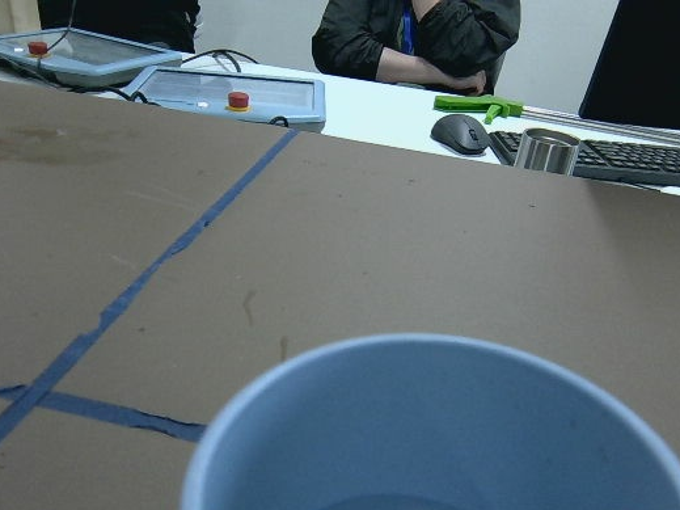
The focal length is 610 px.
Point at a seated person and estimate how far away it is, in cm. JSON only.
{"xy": [415, 32], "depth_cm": 141.4}
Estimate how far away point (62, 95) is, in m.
0.606
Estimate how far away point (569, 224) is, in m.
0.470
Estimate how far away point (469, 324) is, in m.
0.340
